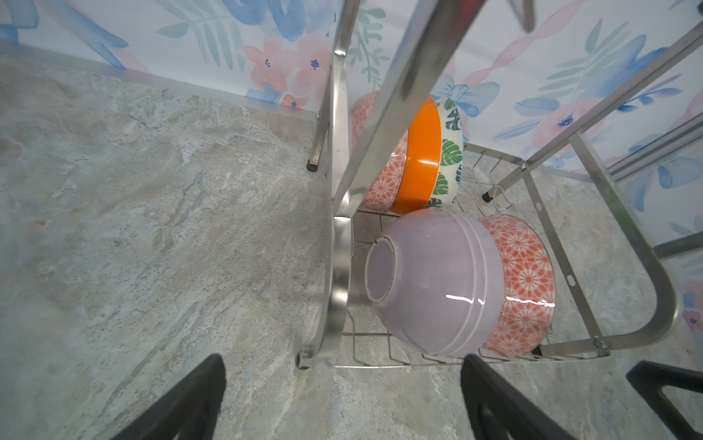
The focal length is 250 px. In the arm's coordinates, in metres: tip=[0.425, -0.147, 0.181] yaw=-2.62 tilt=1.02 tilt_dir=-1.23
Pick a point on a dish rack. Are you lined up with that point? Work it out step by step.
Dish rack: at (440, 20)
Going straight down, the gripper lands at: (293, 377)
Offset right in the picture ≈ 0.002 m
Offset up in the picture ≈ 0.067 m
Picture right, in the arm's axes = (cos(yaw), sin(yaw)) = (cos(-2.62), sin(-2.62)) = (-0.867, -0.498)
Picture up, in the arm's axes = (-sin(yaw), cos(yaw)) = (0.498, -0.867)
Move = offset right × picture right + offset up × picture up = 0.002 × (-0.867, -0.498) + 0.067 × (0.498, -0.867) = (0.032, -0.059) m
Target = tip + move = (0.425, -0.147) + (0.032, -0.059) = (0.457, -0.206) m
Distance to move = √(0.032² + (-0.059)²) = 0.067 m
Lined up (within 0.02 m)? 0.067 ≥ 0.02, so no
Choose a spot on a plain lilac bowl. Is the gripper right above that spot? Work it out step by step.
Plain lilac bowl: at (433, 277)
Going straight down, the gripper lands at: (293, 377)
Offset right in the picture ≈ 0.070 m
Offset up in the picture ≈ 0.050 m
Picture right, in the arm's axes = (cos(yaw), sin(yaw)) = (cos(-2.62), sin(-2.62)) = (-0.867, -0.498)
Picture up, in the arm's axes = (-sin(yaw), cos(yaw)) = (0.498, -0.867)
Move = offset right × picture right + offset up × picture up = 0.070 × (-0.867, -0.498) + 0.050 × (0.498, -0.867) = (-0.036, -0.078) m
Target = tip + move = (0.425, -0.147) + (-0.036, -0.078) = (0.389, -0.225) m
Distance to move = √((-0.036)² + (-0.078)²) = 0.086 m
Lined up (within 0.02 m)? 0.086 ≥ 0.02, so no
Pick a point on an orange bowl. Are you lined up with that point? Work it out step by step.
Orange bowl: at (421, 171)
Going straight down, the gripper lands at: (293, 377)
Offset right in the picture ≈ 0.082 m
Offset up in the picture ≈ 0.142 m
Picture right, in the arm's axes = (cos(yaw), sin(yaw)) = (cos(-2.62), sin(-2.62)) = (-0.867, -0.498)
Picture up, in the arm's axes = (-sin(yaw), cos(yaw)) = (0.498, -0.867)
Move = offset right × picture right + offset up × picture up = 0.082 × (-0.867, -0.498) + 0.142 × (0.498, -0.867) = (0.000, -0.164) m
Target = tip + move = (0.425, -0.147) + (0.000, -0.164) = (0.425, -0.311) m
Distance to move = √(0.000² + (-0.164)²) = 0.164 m
Lined up (within 0.02 m)? 0.164 ≥ 0.02, so no
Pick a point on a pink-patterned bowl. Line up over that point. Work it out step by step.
Pink-patterned bowl: at (528, 274)
Going straight down, the gripper lands at: (293, 377)
Offset right in the picture ≈ 0.145 m
Offset up in the picture ≈ 0.056 m
Picture right, in the arm's axes = (cos(yaw), sin(yaw)) = (cos(-2.62), sin(-2.62)) = (-0.867, -0.498)
Picture up, in the arm's axes = (-sin(yaw), cos(yaw)) = (0.498, -0.867)
Move = offset right × picture right + offset up × picture up = 0.145 × (-0.867, -0.498) + 0.056 × (0.498, -0.867) = (-0.098, -0.121) m
Target = tip + move = (0.425, -0.147) + (-0.098, -0.121) = (0.327, -0.268) m
Distance to move = √((-0.098)² + (-0.121)²) = 0.156 m
Lined up already (within 0.02 m)? 0.156 ≥ 0.02, so no
